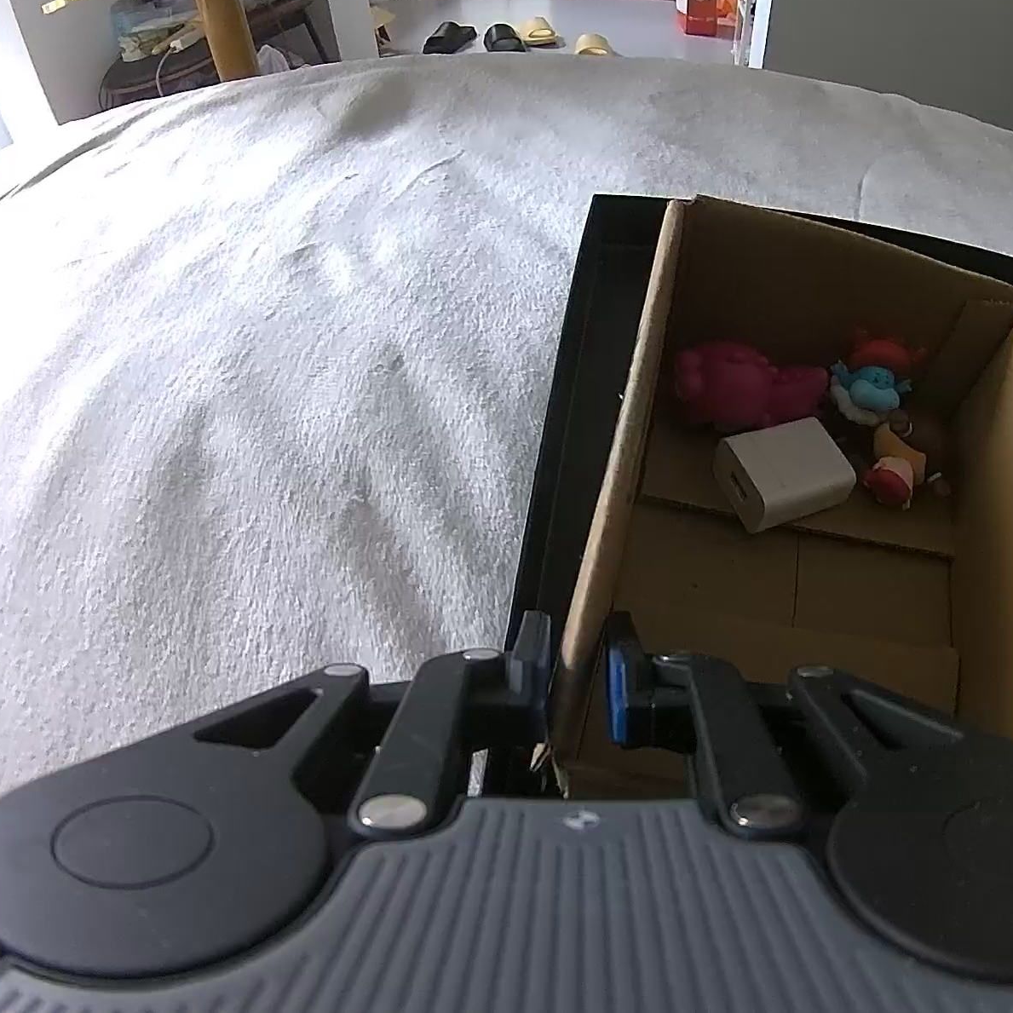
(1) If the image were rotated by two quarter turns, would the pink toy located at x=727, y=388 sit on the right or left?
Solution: left
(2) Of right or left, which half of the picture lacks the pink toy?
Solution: left
